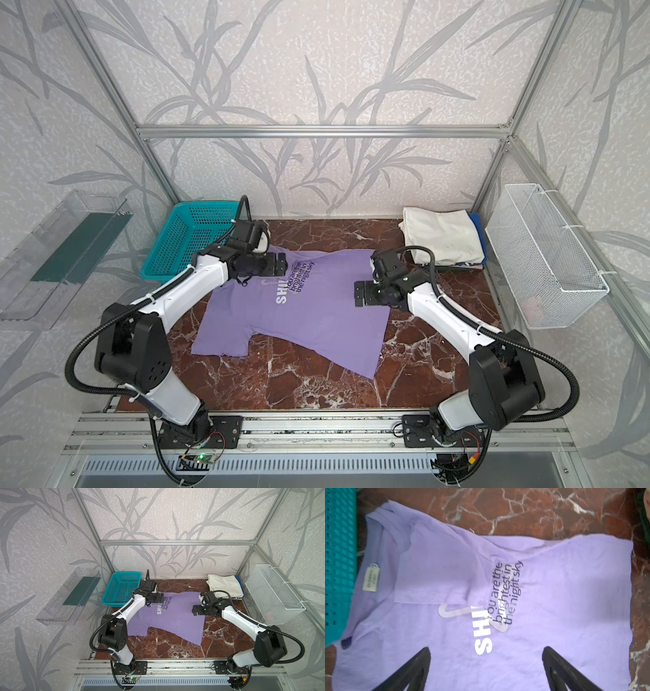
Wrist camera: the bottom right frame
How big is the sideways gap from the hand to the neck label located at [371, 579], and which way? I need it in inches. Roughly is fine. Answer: Roughly 8 inches left.
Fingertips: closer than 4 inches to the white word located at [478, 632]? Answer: nope
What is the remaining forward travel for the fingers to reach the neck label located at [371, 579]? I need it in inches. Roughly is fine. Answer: Roughly 5 inches ahead of the tips.
